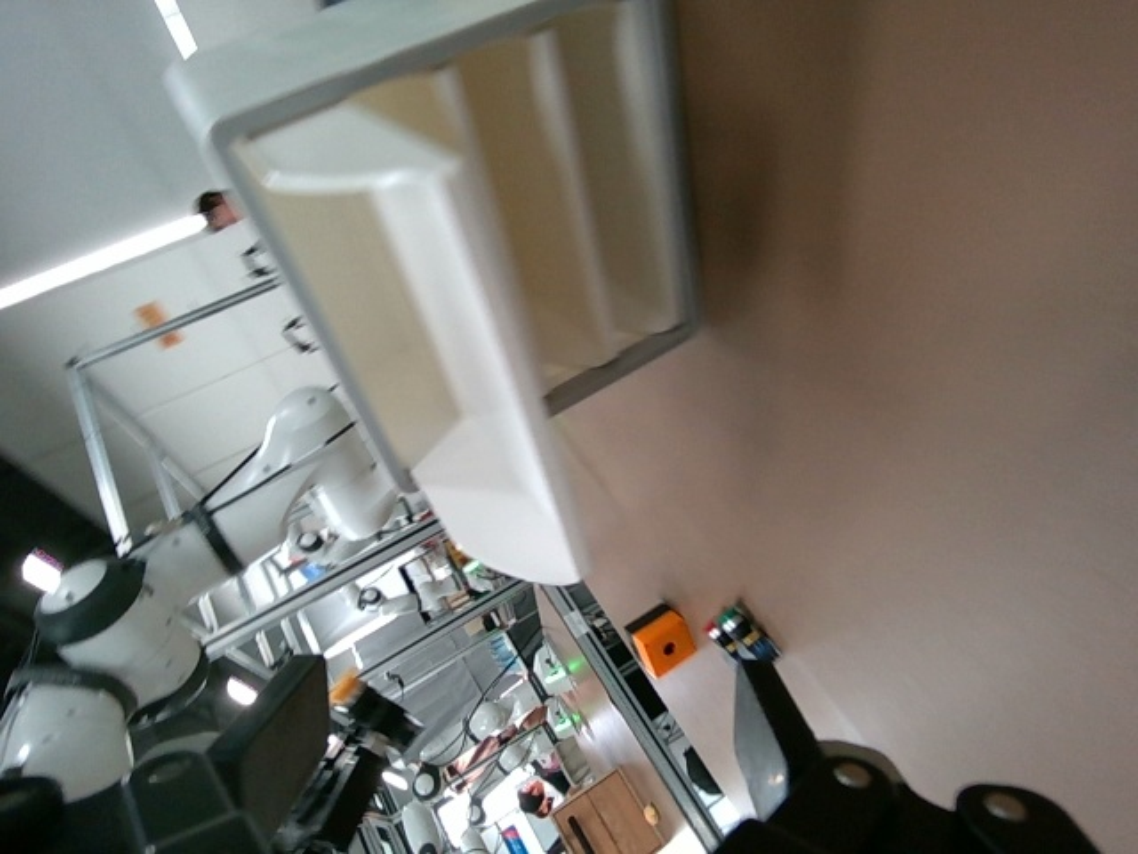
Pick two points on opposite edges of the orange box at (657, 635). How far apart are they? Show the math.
Physical size: about 9.4 cm
Edge pixels: (644, 614), (677, 665)
Size in the image = sqrt((677 - 644)^2 + (665 - 614)^2) = 61 px
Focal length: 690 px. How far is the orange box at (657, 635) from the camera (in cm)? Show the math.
Distance = focal length * physical size / size in the image = 690 * 9.4 / 61 = 106.3 cm
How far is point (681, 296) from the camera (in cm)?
57.9
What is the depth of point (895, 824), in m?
0.10
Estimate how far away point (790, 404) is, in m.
0.53
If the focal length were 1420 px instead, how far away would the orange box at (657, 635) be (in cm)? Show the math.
Distance = focal length * physical size / size in the image = 1420 * 9.4 / 61 = 218.8 cm
